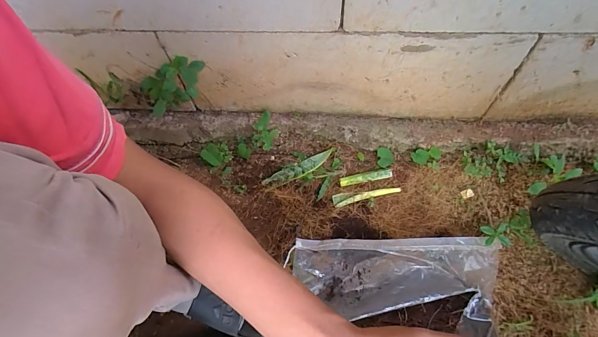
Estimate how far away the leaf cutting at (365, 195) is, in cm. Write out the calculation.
Edges: (333, 204), (399, 187)
Actual size ≈ 13.4 cm
Size in the image = √((399 - 333)² + (204 - 187)²) = 68 px
Focal length ≈ 300 px
Depth = focal length · actual size / size in the image = 300 · 13.4 / 68 = 59.1 cm
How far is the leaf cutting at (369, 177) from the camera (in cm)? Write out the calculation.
Edges: (339, 182), (392, 172)
Actual size ≈ 10.9 cm
Size in the image = √((392 - 339)² + (182 - 172)²) = 54 px
Depth = focal length · actual size / size in the image = 300 · 10.9 / 54 = 60.6 cm
